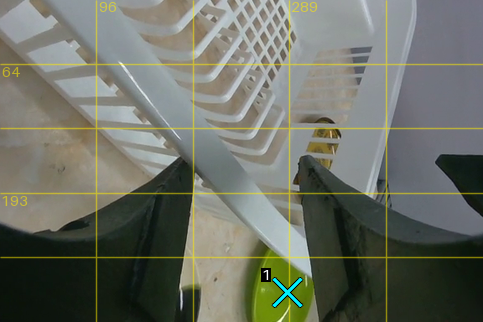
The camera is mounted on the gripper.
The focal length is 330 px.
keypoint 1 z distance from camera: 44.0 cm
